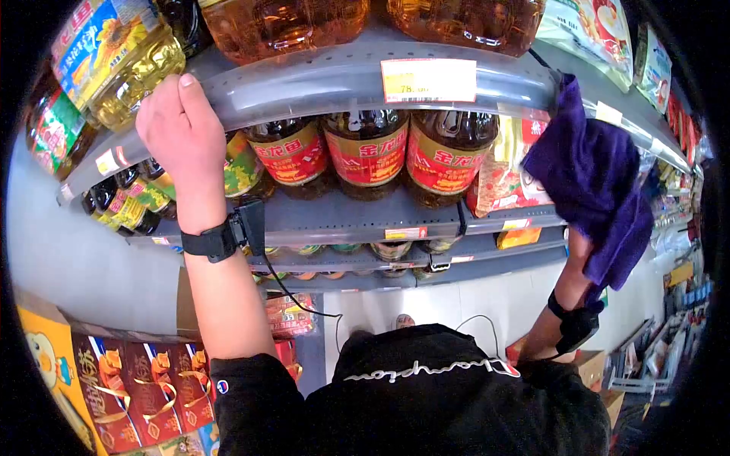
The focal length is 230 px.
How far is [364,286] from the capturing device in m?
1.269

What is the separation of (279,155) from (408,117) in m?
0.231

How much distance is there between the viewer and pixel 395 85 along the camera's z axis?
0.528 feet

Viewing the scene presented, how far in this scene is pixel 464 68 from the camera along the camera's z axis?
0.147 m

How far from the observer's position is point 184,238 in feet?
0.615

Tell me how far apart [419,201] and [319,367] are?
4.257 feet

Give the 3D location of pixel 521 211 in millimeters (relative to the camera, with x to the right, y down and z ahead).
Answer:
(403, -16, 499)

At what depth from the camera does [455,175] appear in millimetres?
380

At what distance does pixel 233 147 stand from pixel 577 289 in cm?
60.0

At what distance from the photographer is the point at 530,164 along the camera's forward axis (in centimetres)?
19.6

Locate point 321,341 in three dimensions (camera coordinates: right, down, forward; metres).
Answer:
(-0.266, 0.765, 1.284)

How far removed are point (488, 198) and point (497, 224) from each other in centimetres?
9.7

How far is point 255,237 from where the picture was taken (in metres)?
0.253

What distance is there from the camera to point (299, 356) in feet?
4.011

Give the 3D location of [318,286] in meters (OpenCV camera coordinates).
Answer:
(-0.268, 0.399, 1.308)

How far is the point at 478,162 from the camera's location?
1.139ft
